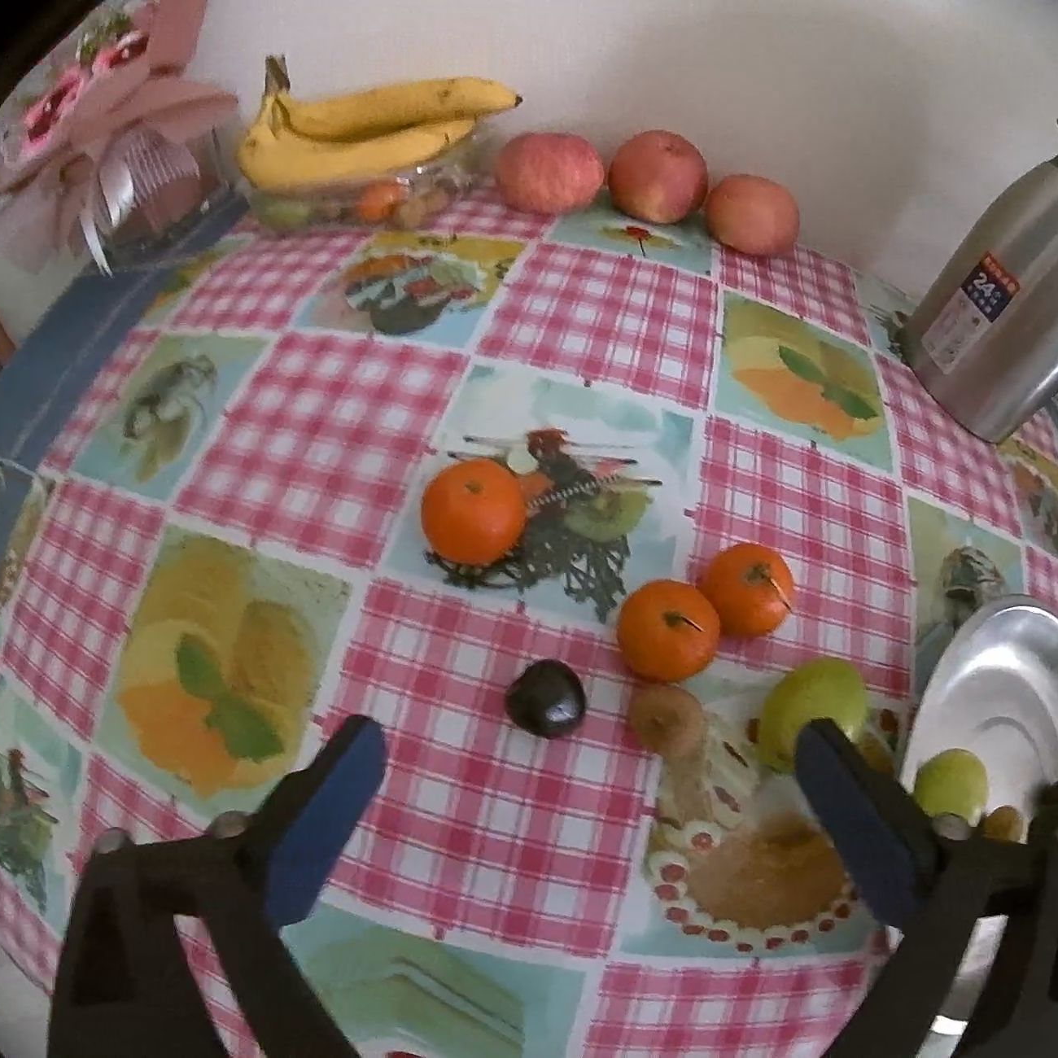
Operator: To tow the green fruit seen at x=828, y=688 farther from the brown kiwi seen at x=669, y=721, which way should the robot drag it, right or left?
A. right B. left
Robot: A
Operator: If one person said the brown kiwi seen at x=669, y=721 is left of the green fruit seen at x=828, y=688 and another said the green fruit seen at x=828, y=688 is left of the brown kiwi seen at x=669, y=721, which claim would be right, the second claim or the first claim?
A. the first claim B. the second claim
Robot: A
